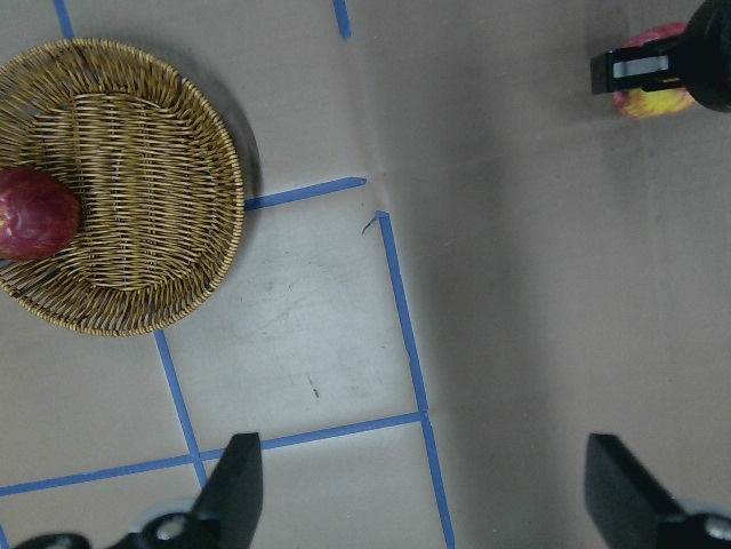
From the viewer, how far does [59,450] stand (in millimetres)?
532

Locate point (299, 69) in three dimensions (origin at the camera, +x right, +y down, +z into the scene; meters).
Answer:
(-0.062, -0.178, 0.460)

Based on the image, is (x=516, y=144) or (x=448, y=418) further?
(x=448, y=418)

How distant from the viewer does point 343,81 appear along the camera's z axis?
46.1cm

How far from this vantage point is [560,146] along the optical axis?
0.468 m

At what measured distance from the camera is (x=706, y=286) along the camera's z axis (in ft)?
1.602

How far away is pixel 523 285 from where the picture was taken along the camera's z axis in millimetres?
491

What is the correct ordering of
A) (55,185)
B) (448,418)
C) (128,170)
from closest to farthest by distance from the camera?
(55,185) < (128,170) < (448,418)

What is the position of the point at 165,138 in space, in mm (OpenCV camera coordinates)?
(-182, -119, 468)

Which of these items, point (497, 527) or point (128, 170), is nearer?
point (128, 170)

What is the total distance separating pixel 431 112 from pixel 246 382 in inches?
12.09

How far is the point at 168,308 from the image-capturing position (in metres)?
0.478

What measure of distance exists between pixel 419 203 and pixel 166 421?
32.8 centimetres

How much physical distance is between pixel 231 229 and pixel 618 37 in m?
0.370

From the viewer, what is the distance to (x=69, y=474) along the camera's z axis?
53.7cm

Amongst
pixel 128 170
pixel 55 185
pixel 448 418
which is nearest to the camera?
pixel 55 185

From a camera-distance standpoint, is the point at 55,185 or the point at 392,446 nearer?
the point at 55,185

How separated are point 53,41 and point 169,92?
0.392ft

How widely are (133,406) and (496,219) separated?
0.395 meters

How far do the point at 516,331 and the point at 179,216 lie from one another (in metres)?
0.330

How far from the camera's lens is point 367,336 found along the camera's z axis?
0.504 m

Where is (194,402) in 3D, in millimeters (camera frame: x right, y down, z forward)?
(-173, 126, 520)

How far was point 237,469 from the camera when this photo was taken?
127 mm
